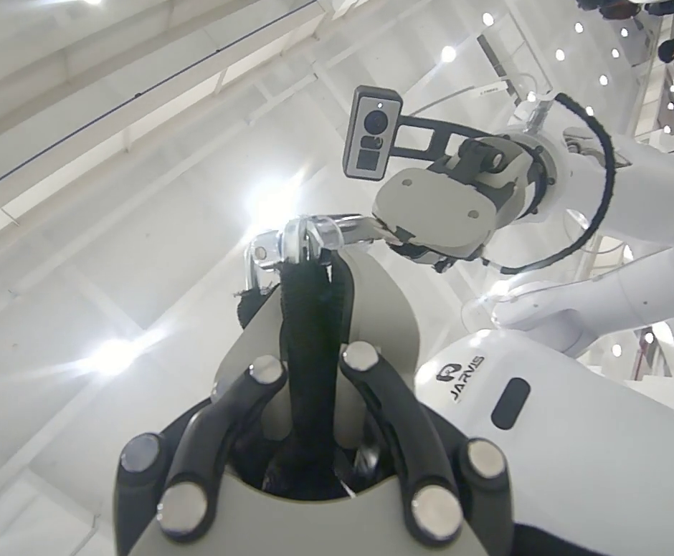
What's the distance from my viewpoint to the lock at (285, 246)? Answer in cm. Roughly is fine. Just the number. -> 11
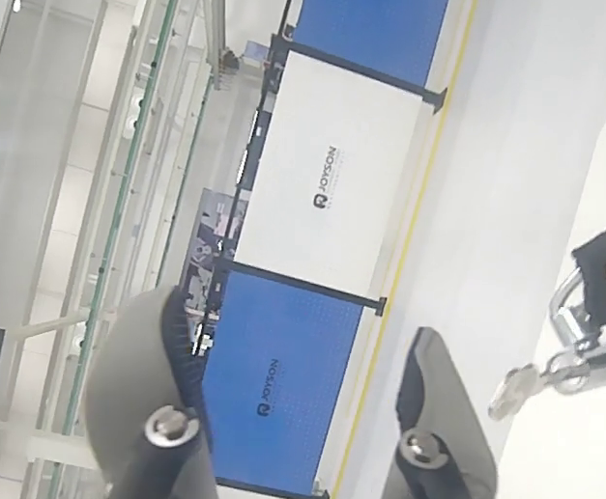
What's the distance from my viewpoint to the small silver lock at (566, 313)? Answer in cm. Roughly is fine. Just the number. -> 22
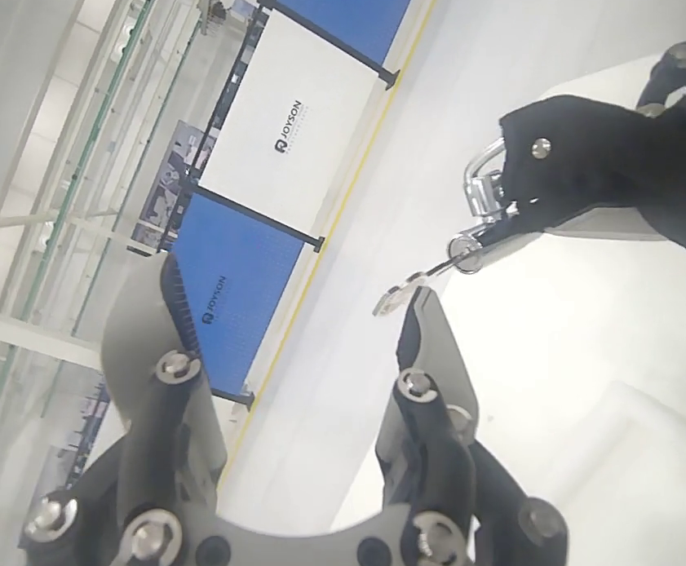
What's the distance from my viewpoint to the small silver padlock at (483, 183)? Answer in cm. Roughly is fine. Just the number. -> 17
